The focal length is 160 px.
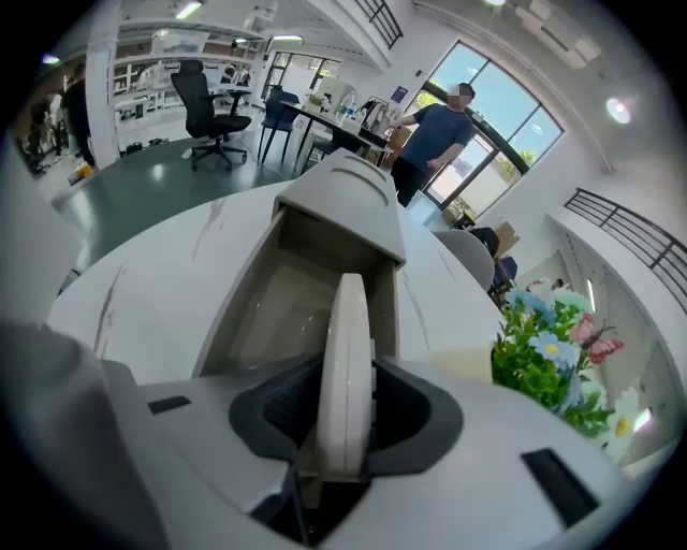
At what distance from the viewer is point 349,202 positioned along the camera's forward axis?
14.9 cm

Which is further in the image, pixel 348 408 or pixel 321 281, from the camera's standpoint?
pixel 321 281

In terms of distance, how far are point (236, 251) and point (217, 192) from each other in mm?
1472

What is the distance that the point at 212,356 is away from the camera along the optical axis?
0.061 metres

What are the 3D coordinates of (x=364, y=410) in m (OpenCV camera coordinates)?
(0.008, 0.062, 0.061)

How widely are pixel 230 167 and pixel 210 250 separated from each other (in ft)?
5.874

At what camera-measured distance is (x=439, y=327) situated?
0.214m

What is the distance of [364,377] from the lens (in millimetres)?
71

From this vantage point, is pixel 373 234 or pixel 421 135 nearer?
pixel 373 234

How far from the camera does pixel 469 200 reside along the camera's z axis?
3395 mm

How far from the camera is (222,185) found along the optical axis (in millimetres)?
1103

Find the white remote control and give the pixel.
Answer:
[346, 323]

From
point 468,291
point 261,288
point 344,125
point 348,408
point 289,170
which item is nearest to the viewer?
point 348,408

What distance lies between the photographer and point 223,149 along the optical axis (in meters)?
1.199

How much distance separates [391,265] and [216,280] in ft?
0.516

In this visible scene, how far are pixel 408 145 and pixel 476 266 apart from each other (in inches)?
52.46

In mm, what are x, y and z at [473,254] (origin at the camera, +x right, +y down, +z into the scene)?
(508, -81, 553)

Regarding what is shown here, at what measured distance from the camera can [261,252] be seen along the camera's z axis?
0.331ft

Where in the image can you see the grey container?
(252,291)
